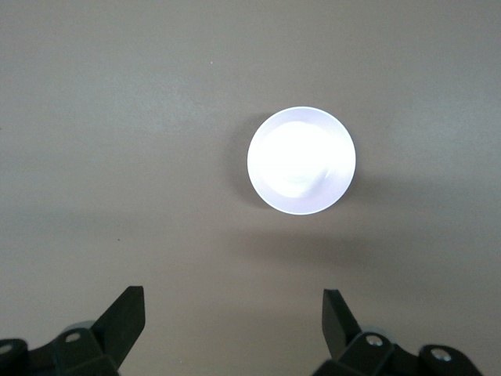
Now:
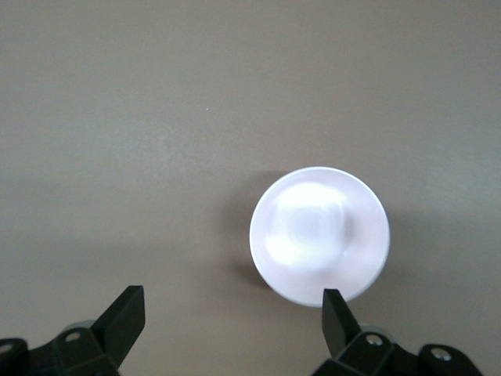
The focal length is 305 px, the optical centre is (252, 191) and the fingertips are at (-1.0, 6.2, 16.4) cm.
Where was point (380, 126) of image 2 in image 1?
[356, 73]
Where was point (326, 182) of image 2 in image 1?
[309, 122]
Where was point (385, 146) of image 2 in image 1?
[359, 90]
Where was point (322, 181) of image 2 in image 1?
[306, 120]
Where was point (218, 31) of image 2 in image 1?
out of view
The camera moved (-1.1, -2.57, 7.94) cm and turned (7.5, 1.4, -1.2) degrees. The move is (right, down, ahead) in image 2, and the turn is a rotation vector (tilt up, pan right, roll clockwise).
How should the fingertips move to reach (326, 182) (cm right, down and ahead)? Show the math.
Same point in image 1: (309, 122)
Lens distortion: small
With the camera's turn undone = (309, 122) rotated by (-7.5, -1.4, 1.2) degrees = (301, 164)
Shift in x = 301 − 326 = -25 px
Pixels from centre = 301 − 252 = 49 px
Depth = (focal length × move right − pixels from centre × move ahead) ÷ shift = (305 × (-1.1) − 49 × 7.94) ÷ (-25) = (-335.5 − 389.06) ÷ (-25) = -724.56 ÷ (-25) = 29.0 cm
Right of the camera = (x − centre x) × depth ÷ focal length = (326 − 252) × 29.0 ÷ 305 = 7.0 cm
Down from the camera = (y − centre y) × depth ÷ focal length = (182 − 191) × 29.0 ÷ 305 = -0.9 cm
From the fingertips = (right, down, depth) − fingertips = (7.0, -0.9, 29.0) − (-1.0, 6.2, 16.4) = (8.0, -7.1, 12.6) cm
If I closed now, would that point be between the fingertips? no
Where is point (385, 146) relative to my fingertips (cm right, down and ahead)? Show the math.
Same point in image 1: (359, 90)
Lens distortion: small
With the camera's turn undone = (359, 90) rotated by (-7.5, -1.4, 1.2) degrees = (349, 135)
Shift in x = 349 − 385 = -36 px
Pixels from centre = 349 − 252 = 97 px
Depth = (focal length × move right − pixels from centre × move ahead) ÷ shift = (305 × (-1.1) − 97 × 7.94) ÷ (-36) = (-335.5 − 770.18) ÷ (-36) = -1105.68 ÷ (-36) = 30.7 cm
Right of the camera = (x − centre x) × depth ÷ focal length = (385 − 252) × 30.7 ÷ 305 = 13.4 cm
Down from the camera = (y − centre y) × depth ÷ focal length = (146 − 191) × 30.7 ÷ 305 = -4.5 cm
From the fingertips = (right, down, depth) − fingertips = (13.4, -4.5, 30.7) − (-1.0, 6.2, 16.4) = (14.4, -10.7, 14.3) cm
If I closed now, would that point be between the fingertips? no
